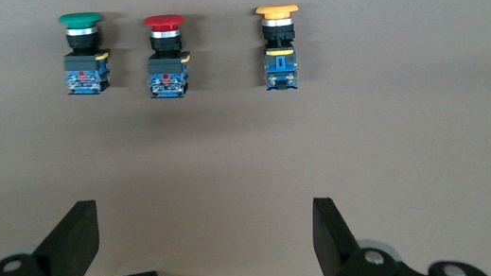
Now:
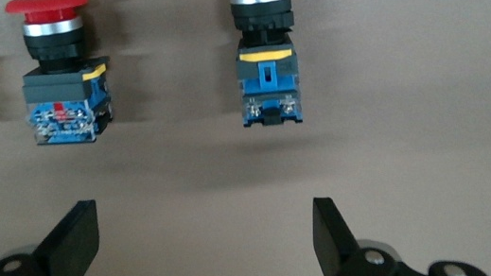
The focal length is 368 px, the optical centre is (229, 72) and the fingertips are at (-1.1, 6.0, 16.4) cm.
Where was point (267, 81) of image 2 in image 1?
[280, 66]
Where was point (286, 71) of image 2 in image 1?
[289, 61]
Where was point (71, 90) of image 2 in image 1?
[175, 67]
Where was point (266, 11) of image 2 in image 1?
[280, 30]
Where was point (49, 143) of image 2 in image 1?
[157, 97]
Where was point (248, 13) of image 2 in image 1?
[271, 31]
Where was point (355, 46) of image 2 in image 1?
[327, 50]
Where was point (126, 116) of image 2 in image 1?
[196, 87]
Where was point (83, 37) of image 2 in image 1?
[180, 39]
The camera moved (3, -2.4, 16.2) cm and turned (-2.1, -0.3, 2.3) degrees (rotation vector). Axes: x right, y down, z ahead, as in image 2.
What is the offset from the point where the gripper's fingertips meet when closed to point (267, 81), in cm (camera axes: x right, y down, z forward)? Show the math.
In image 1: (280, 66)
Lens distortion: small
Corrected for the turn = (280, 66) rotated by (2.1, 0.3, -2.3) degrees = (281, 50)
Disparity in y = 50 - 81 = -31 px
Pixels from centre = 50 - 72 = -22 px
Depth = (focal length * move down - pixels from centre * move ahead) / disparity = (368 * (-2.4) - (-22) * 16.2) / (-31) = (-883.2 - (-356.4)) / (-31) = -526.8 / (-31) = 17.0 cm
Right of the camera = (x - centre x) * depth / focal length = (267 - 229) * 17.0 / 368 = 1.8 cm
Down from the camera = (y - centre y) * depth / focal length = (81 - 72) * 17.0 / 368 = 0.4 cm
Offset = (right, down, depth) - fingertips = (1.8, 0.4, 17.0) - (-1.1, 6.0, 16.4) = (2.9, -5.6, 0.6) cm
Between the fingers? no
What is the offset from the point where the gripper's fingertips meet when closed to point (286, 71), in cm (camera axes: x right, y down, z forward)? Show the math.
In image 1: (289, 61)
Lens distortion: small
Corrected for the turn = (289, 61) rotated by (2.1, 0.3, -2.3) degrees = (290, 45)
Disparity in y = 45 - 71 = -26 px
Pixels from centre = 45 - 72 = -27 px
Depth = (focal length * move down - pixels from centre * move ahead) / disparity = (368 * (-2.4) - (-27) * 16.2) / (-26) = (-883.2 - (-437.4)) / (-26) = -445.8 / (-26) = 17.1 cm
Right of the camera = (x - centre x) * depth / focal length = (286 - 229) * 17.1 / 368 = 2.6 cm
Down from the camera = (y - centre y) * depth / focal length = (71 - 72) * 17.1 / 368 = 0.0 cm
Offset = (right, down, depth) - fingertips = (2.6, 0.0, 17.1) - (-1.1, 6.0, 16.4) = (3.7, -6.0, 0.7) cm
Between the fingers? no
